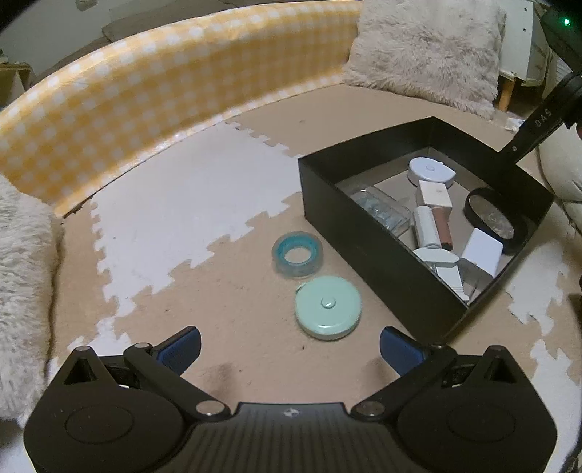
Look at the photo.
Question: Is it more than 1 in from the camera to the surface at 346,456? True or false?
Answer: True

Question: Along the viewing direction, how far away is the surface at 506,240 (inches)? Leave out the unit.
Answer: 7.7

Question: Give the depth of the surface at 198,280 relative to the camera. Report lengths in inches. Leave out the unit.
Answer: 9.4

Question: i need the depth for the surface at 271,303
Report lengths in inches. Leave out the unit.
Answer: 8.5

